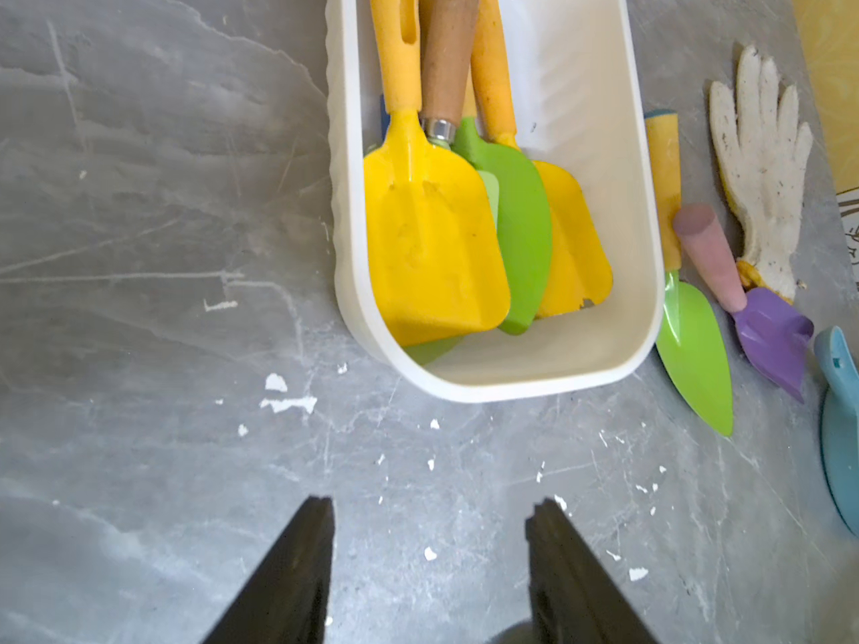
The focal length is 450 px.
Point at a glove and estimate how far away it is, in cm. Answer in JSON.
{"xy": [764, 150], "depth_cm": 41.2}
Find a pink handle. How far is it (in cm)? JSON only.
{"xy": [697, 227], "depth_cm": 28.6}
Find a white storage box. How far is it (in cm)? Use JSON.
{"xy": [577, 96], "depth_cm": 26.7}
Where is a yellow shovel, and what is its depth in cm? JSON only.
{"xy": [439, 277], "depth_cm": 21.0}
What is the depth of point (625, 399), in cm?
29.4
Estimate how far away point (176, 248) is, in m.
0.187
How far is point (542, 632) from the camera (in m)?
0.085
